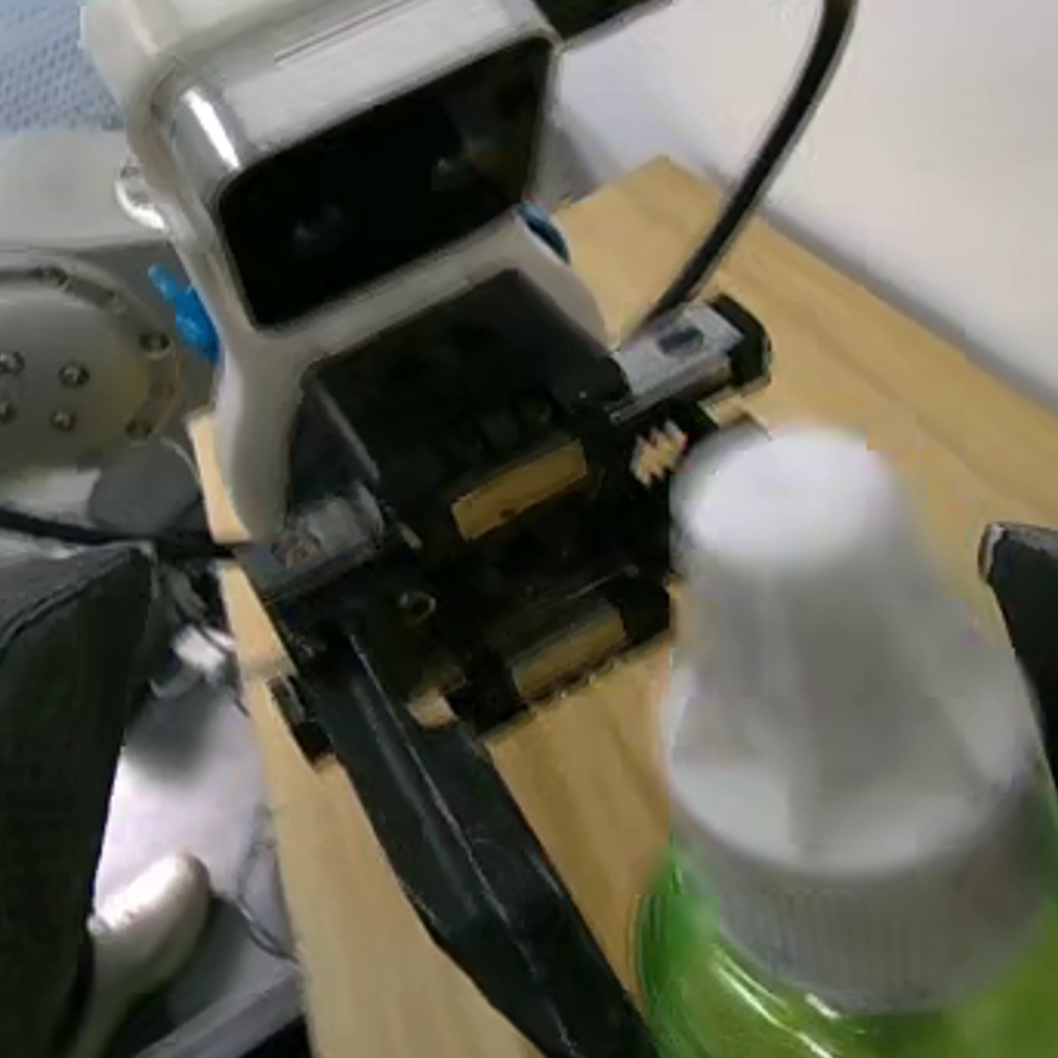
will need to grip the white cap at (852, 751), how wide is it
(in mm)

roughly 26 millimeters

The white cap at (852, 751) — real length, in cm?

Approximately 4.4 centimeters.

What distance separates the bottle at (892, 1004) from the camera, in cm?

9.1 centimeters.

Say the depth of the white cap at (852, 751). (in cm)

Roughly 8.2 centimeters.

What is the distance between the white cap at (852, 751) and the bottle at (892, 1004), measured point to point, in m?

Straight line: 0.024 meters.

